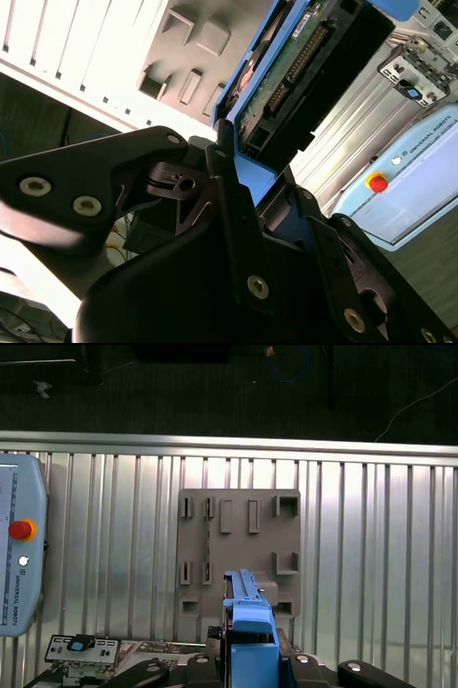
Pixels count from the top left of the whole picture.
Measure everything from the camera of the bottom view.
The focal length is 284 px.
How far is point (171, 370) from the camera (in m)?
1.32
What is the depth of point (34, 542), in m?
0.45
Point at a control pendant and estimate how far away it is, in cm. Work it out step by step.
Location: (21, 545)
Edges: (23, 455), (23, 634)
Size in pixels = 634 - 455 = 179 px
Actual size ~ 28.8 cm
Distance from the camera = focal length * actual size / size in pixels = 284 * 28.8 / 179 = 45.7 cm
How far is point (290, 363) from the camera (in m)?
1.31
